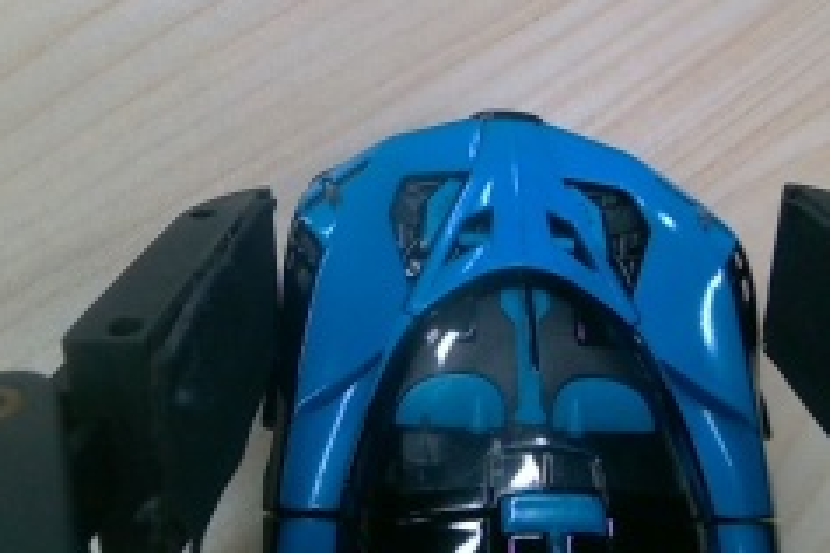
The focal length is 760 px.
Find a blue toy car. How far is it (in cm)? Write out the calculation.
Pixel: (516, 404)
Opposite edges: (276, 361), (756, 357)
Size in the image = sqrt((756 - 276)^2 + (361 - 357)^2) = 480 px
Physical size: about 5.5 cm
Distance = focal length * physical size / size in the image = 760 * 5.5 / 480 = 8.7 cm
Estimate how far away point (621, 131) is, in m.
0.15
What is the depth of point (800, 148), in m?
0.15
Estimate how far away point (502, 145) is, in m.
0.12
